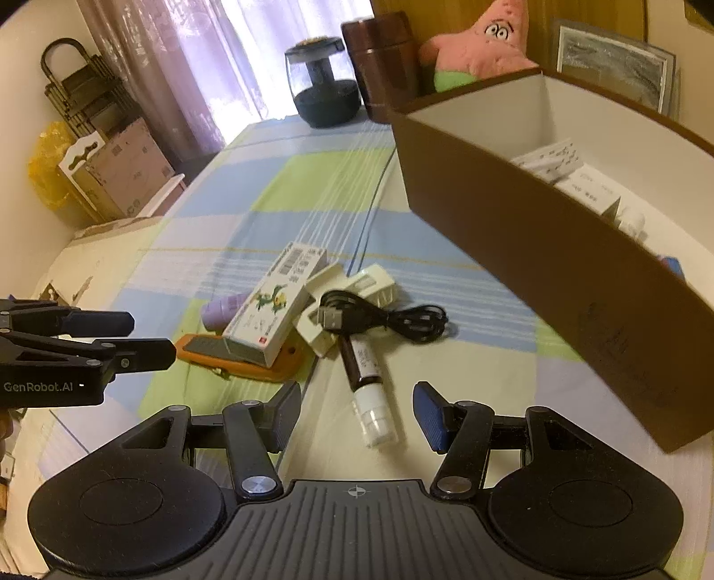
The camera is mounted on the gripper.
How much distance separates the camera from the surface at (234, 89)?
53.1 inches
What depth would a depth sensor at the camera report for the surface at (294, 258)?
11.7 inches
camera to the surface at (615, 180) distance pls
11.5 inches
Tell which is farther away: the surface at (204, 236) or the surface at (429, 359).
The surface at (204, 236)
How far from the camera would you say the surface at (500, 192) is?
7.7 inches
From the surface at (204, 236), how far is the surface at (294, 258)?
8.1 inches
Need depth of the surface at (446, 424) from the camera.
3.7 inches
